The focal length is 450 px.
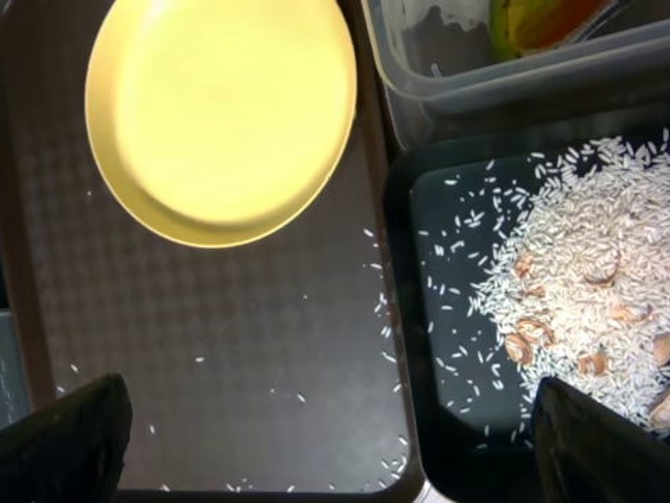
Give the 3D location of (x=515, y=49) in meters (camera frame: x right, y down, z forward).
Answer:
(0.088, -0.098, 0.221)

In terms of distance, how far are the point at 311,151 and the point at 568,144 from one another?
0.142 metres

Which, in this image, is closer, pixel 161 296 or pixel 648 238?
pixel 648 238

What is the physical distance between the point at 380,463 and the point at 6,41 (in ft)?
1.322

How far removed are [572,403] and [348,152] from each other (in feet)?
0.680

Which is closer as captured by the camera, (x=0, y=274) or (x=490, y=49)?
(x=490, y=49)

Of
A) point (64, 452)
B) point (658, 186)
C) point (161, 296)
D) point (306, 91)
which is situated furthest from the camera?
point (161, 296)

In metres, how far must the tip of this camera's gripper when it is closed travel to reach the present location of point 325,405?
0.206

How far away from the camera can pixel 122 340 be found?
12.93 inches

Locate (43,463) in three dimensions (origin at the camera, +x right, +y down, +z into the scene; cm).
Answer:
(-4.8, 3.5, 7.3)

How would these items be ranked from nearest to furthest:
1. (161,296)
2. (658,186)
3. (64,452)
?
1. (64,452)
2. (658,186)
3. (161,296)

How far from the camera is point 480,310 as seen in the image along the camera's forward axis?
0.260 m

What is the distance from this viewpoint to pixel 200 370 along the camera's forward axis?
0.313 m

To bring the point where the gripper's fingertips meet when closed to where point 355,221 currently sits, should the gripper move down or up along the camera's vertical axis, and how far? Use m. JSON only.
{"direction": "up", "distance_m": 0.053}

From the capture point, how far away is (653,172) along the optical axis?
23.1cm

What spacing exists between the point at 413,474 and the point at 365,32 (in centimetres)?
26.6

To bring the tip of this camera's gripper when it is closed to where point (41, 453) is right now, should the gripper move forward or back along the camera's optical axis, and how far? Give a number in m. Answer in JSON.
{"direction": "back", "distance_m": 0.023}

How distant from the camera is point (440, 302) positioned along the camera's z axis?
0.266 meters

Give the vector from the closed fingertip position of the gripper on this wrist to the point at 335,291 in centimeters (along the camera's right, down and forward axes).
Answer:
(0.3, -1.0, 18.7)

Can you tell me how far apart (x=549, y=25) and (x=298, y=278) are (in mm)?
190

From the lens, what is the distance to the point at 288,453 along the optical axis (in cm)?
30.0

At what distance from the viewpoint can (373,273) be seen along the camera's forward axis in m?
0.274

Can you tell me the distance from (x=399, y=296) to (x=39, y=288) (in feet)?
0.909

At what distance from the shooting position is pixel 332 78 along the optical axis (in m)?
0.265

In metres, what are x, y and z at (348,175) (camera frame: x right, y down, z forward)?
(0.008, -0.046, 0.273)

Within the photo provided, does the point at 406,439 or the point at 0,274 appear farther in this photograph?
the point at 0,274

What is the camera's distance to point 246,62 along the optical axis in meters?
0.282
